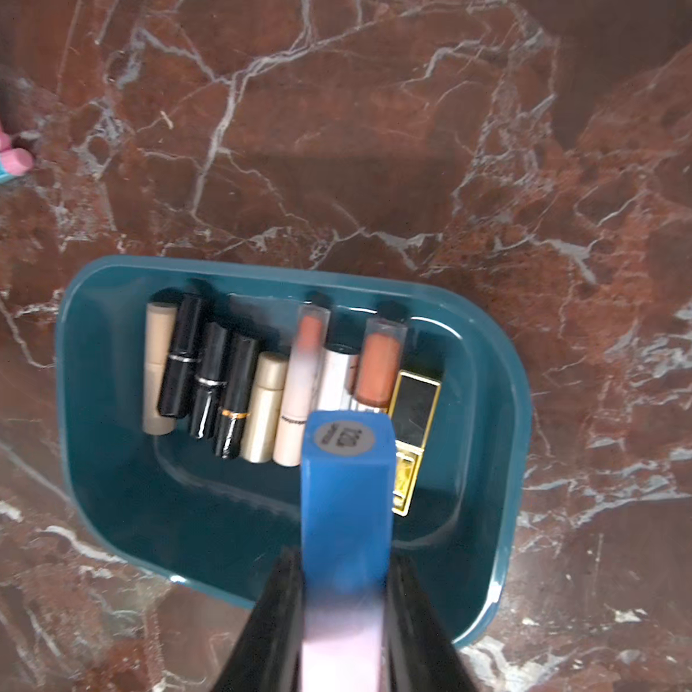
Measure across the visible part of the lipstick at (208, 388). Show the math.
Actual span ≈ 7.2 cm
Opposite edges: (203, 438), (216, 323)
Apparent span = √((216 − 203)² + (438 − 323)²) = 116 px
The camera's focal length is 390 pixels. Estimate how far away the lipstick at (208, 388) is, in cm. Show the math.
Distance = focal length × actual span ÷ apparent span = 390 × 7.2 ÷ 116 = 24.2 cm
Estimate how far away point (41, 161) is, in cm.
28.5
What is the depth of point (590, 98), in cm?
18.4
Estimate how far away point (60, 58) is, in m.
0.267
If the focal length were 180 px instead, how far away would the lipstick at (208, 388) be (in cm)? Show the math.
Distance = focal length × actual span ÷ apparent span = 180 × 7.2 ÷ 116 = 11.2 cm
